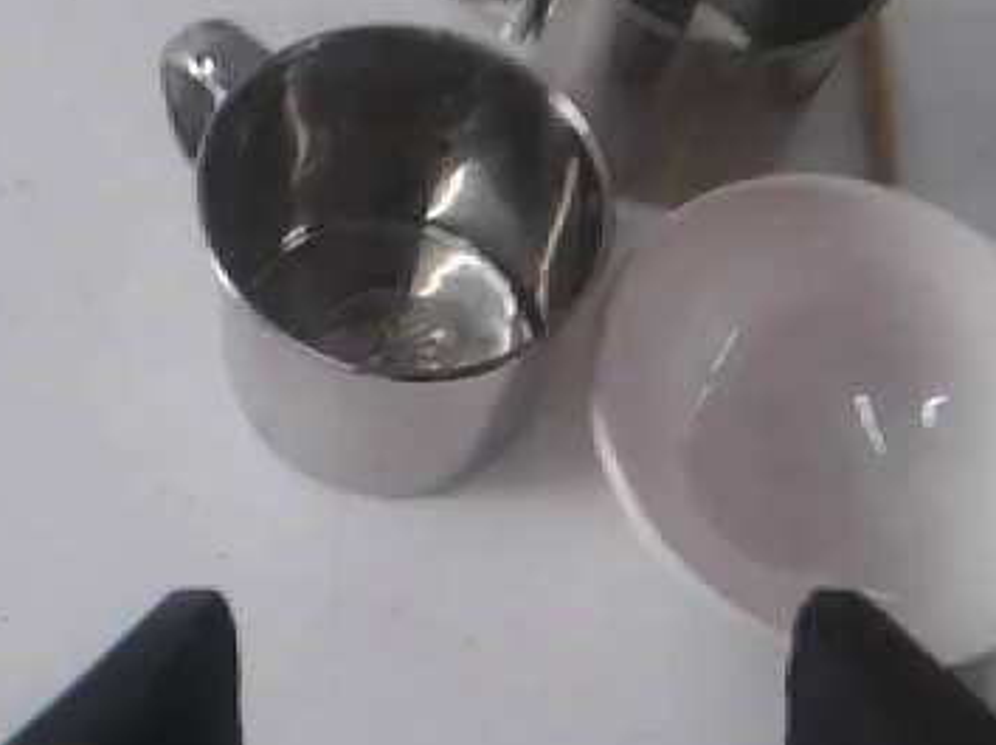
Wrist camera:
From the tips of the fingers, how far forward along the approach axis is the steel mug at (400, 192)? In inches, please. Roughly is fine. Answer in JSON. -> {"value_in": 9}
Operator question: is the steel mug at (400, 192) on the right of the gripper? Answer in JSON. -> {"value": false}
